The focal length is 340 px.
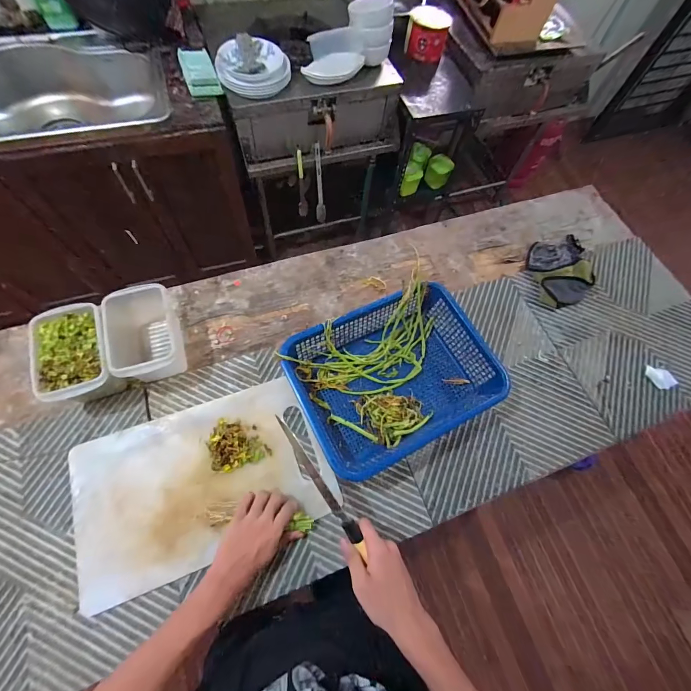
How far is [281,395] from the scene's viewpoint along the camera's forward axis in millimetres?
629

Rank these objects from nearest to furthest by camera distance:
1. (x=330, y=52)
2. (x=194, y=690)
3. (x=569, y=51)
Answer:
1. (x=194, y=690)
2. (x=330, y=52)
3. (x=569, y=51)

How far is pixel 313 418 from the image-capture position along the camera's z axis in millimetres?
610

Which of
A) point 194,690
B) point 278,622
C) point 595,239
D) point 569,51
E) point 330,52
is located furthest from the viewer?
point 569,51

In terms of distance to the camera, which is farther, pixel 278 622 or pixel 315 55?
pixel 315 55

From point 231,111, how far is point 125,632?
4.250 feet

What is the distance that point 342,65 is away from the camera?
110.7cm

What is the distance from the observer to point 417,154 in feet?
4.723

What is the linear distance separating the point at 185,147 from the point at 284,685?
1330mm

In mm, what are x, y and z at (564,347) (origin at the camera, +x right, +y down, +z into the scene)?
(456, 5, 716)

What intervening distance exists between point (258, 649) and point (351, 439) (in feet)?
1.107

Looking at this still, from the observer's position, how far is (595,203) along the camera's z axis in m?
0.846

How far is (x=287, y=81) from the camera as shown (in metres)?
1.083

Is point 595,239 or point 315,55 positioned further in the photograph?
point 315,55

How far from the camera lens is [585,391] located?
0.687 metres

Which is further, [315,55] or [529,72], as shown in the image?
[529,72]

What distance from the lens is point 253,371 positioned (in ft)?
2.143

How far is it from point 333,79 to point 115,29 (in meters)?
0.736

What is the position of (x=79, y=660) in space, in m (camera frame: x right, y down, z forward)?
(-0.365, 0.432, 0.472)

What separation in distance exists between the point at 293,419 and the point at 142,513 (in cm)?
27.5

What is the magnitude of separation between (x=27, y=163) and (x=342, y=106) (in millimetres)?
1005

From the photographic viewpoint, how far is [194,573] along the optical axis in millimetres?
522

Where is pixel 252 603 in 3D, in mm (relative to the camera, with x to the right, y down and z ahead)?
(-139, 383, 512)
